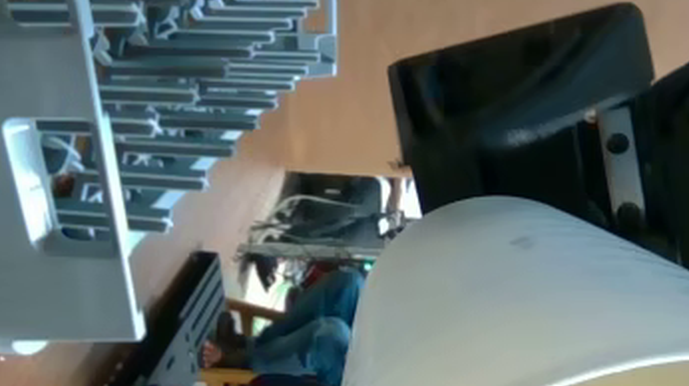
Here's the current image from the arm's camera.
Report the depth value at the spot at (200, 229). Answer in centimetres. Just the number.

63.0

Which has the larger distance to the camera, the spot at (672, 285) or the spot at (186, 42)?

spot at (186, 42)

Work out how far the spot at (405, 50) is from the camera's viewpoint. Answer in centimetres. Just the number.

85.6

How much distance separates the camera from the spot at (640, 166) in centimetres? Just the number.

17.7

Compared with the spot at (164, 263), is the spot at (26, 371) farther from the camera?

Nope.

